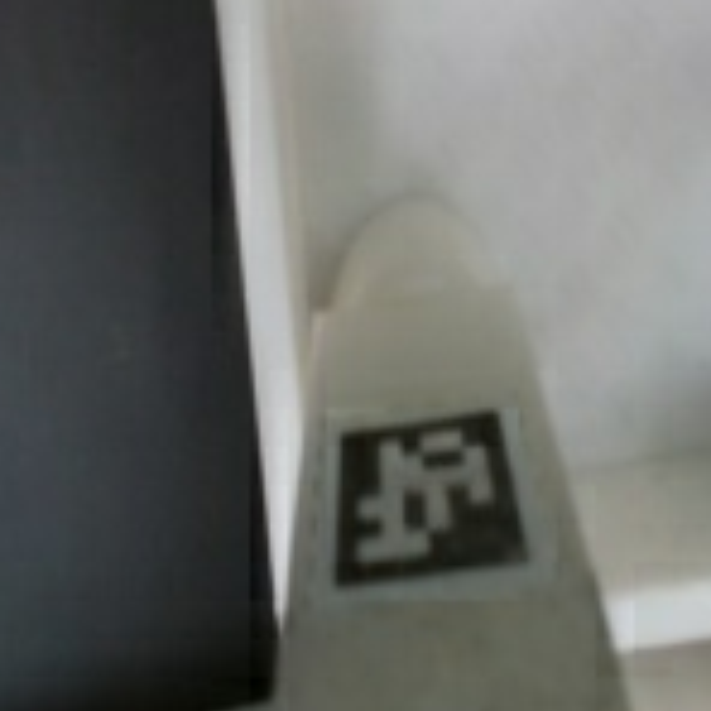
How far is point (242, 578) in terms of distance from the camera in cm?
16.1

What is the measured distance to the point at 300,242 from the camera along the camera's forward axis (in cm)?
12.6

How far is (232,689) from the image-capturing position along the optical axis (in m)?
0.167

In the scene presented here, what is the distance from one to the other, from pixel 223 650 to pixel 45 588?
38mm

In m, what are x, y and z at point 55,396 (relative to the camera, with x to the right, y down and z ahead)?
(-0.059, 0.005, 0.151)

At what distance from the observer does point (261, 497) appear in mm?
156

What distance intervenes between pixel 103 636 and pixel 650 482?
0.373 feet

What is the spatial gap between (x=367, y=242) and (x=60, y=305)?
0.062m

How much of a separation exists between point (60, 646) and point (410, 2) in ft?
0.352

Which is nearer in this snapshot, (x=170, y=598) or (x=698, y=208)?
(x=698, y=208)

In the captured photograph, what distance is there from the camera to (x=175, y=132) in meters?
0.139

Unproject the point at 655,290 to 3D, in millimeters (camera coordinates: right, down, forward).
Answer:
(57, -7, 143)

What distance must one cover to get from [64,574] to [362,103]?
87 millimetres

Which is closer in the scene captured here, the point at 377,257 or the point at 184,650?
the point at 377,257

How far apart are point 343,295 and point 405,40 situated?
25 mm

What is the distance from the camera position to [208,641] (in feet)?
0.539

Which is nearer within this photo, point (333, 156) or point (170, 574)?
point (333, 156)

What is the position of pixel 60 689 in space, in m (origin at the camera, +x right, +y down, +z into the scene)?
(-0.065, 0.041, 0.167)

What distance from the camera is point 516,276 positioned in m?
0.142

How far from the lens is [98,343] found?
0.149 metres

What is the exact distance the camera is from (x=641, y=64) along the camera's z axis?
0.134 m
